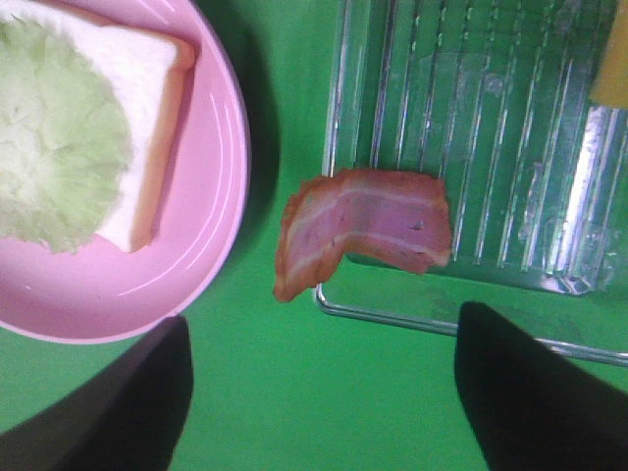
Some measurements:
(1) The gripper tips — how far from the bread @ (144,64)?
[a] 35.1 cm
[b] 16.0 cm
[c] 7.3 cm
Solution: b
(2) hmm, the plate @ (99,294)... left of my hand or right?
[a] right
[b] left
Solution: b
